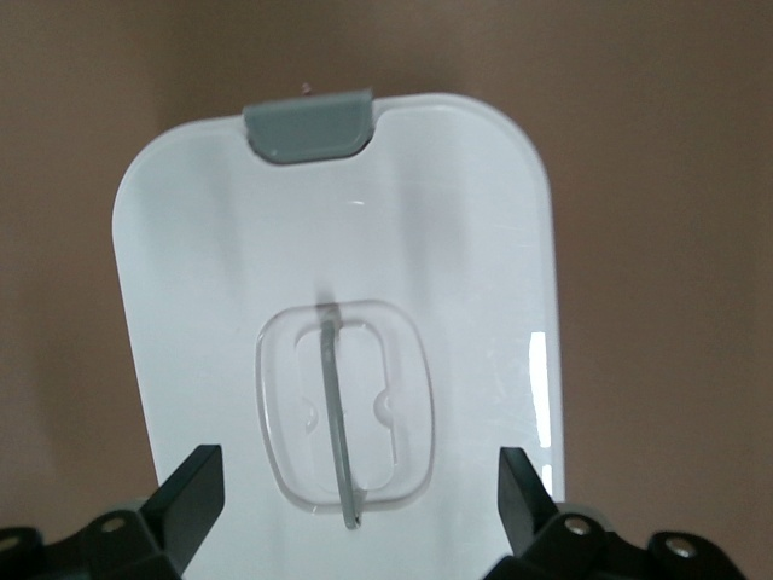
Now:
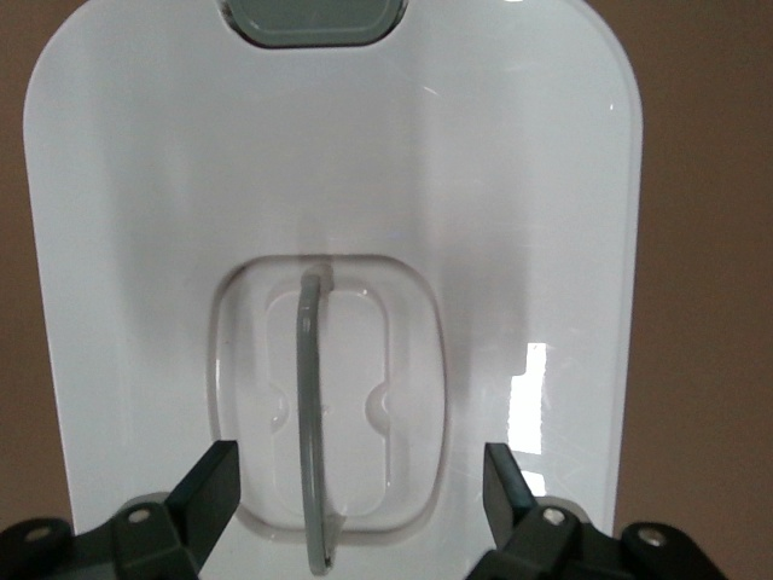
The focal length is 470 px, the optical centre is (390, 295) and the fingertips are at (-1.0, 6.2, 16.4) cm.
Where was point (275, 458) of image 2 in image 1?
[312, 452]
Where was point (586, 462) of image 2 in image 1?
[536, 432]
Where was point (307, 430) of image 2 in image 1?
[335, 429]
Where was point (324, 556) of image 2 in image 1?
[354, 516]
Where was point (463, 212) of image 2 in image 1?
[427, 265]
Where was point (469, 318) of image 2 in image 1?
[441, 338]
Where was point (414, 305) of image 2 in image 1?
[402, 332]
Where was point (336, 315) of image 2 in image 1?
[346, 345]
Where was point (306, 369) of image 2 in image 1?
[329, 385]
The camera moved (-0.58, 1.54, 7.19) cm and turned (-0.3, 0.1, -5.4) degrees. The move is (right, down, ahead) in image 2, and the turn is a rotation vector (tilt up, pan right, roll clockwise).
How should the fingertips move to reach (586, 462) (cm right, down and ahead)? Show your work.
In image 1: (536, 432)
Lens distortion: small
With the camera's turn undone = (536, 432) rotated by (0.3, -0.1, 5.4) degrees = (521, 442)
Parallax in x = 521 − 586 = -65 px
Pixels from centre = 521 − 390 = 131 px
Depth = (focal length × move right − pixels from centre × move ahead) / parallax = (470 × (-0.58) − 131 × 7.19) / (-65) = (-272.6 − 941.89) / (-65) = -1214.49 / (-65) = 18.7 cm
Right of the camera = (x − centre x) × depth / focal length = (586 − 390) × 18.7 / 470 = 7.8 cm
Down from the camera = (y − centre y) × depth / focal length = (462 − 295) × 18.7 / 470 = 6.6 cm
Offset = (right, down, depth) − fingertips = (7.8, 6.6, 18.7) − (-1.0, 6.2, 16.4) = (8.8, 0.4, 2.3) cm
Between the fingers? no
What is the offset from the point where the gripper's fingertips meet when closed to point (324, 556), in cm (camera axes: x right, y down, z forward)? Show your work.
In image 1: (354, 516)
Lens distortion: small
With the camera's turn undone = (354, 516) rotated by (0.3, -0.1, 5.4) degrees = (333, 509)
Parallax in y = 509 − 556 = -47 px
Pixels from centre = 509 − 295 = 214 px
Depth = (focal length × move down − pixels from centre × move ahead) / parallax = (470 × 1.54 − 214 × 7.19) / (-47) = (723.8 − 1538.66) / (-47) = -814.86 / (-47) = 17.3 cm
Right of the camera = (x − centre x) × depth / focal length = (324 − 390) × 17.3 / 470 = -2.4 cm
Down from the camera = (y − centre y) × depth / focal length = (556 − 295) × 17.3 / 470 = 9.6 cm
Offset = (right, down, depth) − fingertips = (-2.4, 9.6, 17.3) − (-1.0, 6.2, 16.4) = (-1.4, 3.4, 0.9) cm
Between the fingers? no
